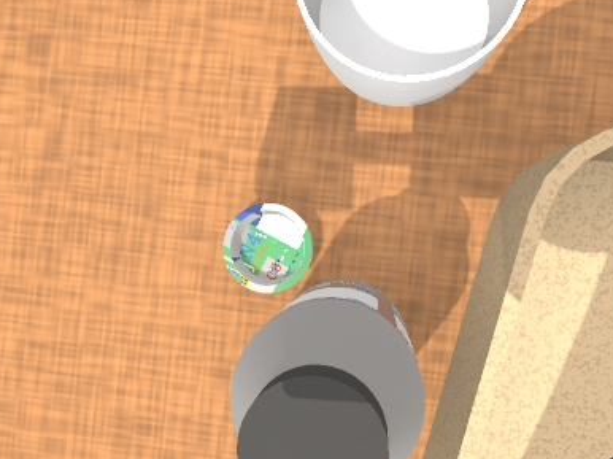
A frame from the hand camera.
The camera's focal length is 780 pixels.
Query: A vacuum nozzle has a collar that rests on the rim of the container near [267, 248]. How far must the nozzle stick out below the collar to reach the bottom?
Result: 0.5 inches
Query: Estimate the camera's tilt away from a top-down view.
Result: 5°
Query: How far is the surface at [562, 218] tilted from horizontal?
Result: 0°
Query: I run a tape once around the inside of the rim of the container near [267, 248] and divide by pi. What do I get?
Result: 1.1 inches
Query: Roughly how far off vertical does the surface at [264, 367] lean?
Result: 22°
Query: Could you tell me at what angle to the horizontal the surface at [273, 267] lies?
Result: 0°
